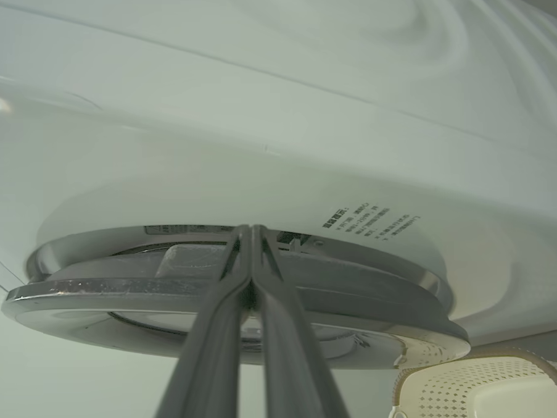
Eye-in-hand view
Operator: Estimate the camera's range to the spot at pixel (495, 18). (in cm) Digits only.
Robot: 31.9
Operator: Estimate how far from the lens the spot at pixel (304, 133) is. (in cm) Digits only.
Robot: 14.0
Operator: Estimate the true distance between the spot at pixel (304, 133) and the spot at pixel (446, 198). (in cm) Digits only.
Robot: 8.2
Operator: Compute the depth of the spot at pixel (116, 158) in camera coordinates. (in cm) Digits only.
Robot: 13.7
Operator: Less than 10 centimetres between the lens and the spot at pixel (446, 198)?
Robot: No.
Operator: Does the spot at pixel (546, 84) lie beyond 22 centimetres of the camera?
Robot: Yes.
